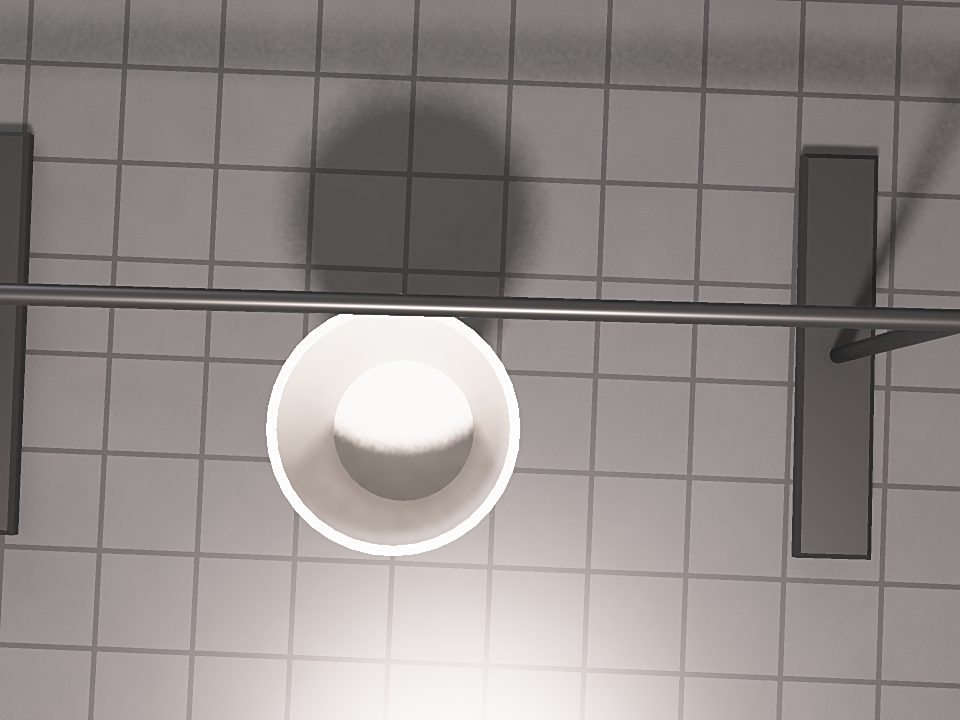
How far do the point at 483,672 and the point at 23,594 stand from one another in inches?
7.32

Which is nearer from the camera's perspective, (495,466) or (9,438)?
(495,466)

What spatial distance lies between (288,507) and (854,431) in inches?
8.90

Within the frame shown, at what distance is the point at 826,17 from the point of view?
755 millimetres

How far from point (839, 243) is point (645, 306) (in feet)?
0.735

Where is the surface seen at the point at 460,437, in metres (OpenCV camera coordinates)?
(-0.007, 0.026, 0.636)

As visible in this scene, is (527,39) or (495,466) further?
(527,39)

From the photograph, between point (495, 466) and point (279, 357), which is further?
point (279, 357)

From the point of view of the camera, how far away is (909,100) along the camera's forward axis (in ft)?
2.471

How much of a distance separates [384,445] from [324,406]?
2.9 cm

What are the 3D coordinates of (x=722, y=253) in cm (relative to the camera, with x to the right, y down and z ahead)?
(9.7, -4.3, 75.0)

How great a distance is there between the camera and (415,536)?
22.60 inches

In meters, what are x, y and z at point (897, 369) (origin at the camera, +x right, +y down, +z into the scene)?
(0.167, 0.004, 0.748)

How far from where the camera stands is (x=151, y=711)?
743 mm

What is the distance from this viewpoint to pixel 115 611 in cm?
74.5

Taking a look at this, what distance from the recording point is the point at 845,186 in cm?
74.0

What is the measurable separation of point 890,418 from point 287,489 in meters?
0.288

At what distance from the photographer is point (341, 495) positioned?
1.990 feet

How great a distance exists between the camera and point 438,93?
2.474 feet

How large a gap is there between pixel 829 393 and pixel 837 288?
42 millimetres

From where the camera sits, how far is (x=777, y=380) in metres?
0.748
